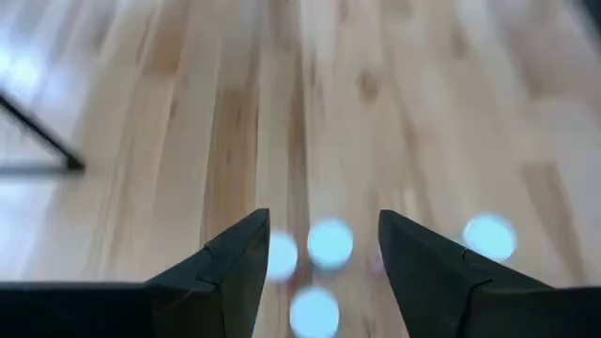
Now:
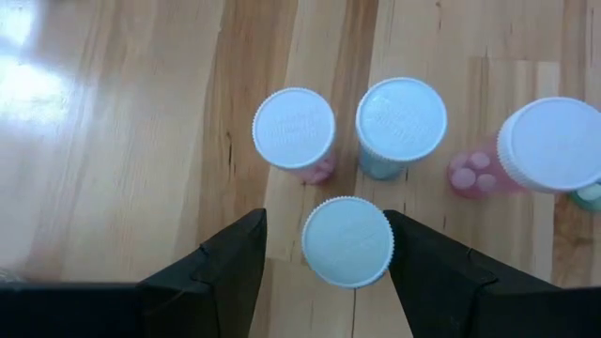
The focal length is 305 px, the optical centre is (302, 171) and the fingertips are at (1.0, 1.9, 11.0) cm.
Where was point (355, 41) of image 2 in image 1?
[296, 183]
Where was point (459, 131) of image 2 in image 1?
[367, 241]
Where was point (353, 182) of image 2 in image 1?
[310, 278]
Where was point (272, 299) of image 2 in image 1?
out of view
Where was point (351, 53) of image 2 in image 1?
[295, 192]
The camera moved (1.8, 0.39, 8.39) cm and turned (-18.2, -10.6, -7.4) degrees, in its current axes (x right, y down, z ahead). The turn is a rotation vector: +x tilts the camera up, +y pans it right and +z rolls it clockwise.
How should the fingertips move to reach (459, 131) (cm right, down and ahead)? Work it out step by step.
In image 1: (367, 241)
Lens distortion: small, but the shift is too small to rely on once the turn is undone
Estimated depth ~ 14.5 cm
Right of the camera = (x - centre x) * depth / focal length = (459 - 302) * 14.5 / 305 = 7.5 cm
Down from the camera = (y - centre y) * depth / focal length = (131 - 171) * 14.5 / 305 = -1.9 cm
From the fingertips = (right, down, depth) - fingertips = (7.5, -1.9, 14.5) - (1.0, 1.9, 11.0) = (6.5, -3.8, 3.5) cm
Is that point where the fingertips would close? no
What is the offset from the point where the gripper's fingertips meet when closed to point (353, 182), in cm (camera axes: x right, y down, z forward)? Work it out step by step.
In image 1: (310, 278)
Lens distortion: small
Corrected for the turn = (310, 278) rotated by (18.2, 10.6, 7.4) degrees = (358, 182)
Parallax in x = 358 - 353 = 5 px, too small to triangulate
Estimated depth ~ 14.9 cm
Right of the camera = (x - centre x) * depth / focal length = (353 - 302) * 14.9 / 305 = 2.5 cm
Down from the camera = (y - centre y) * depth / focal length = (182 - 171) * 14.9 / 305 = 0.5 cm
From the fingertips = (right, down, depth) - fingertips = (2.5, 0.5, 14.9) - (1.0, 1.9, 11.0) = (1.5, -1.4, 3.9) cm
Is that point where the fingertips would close? no
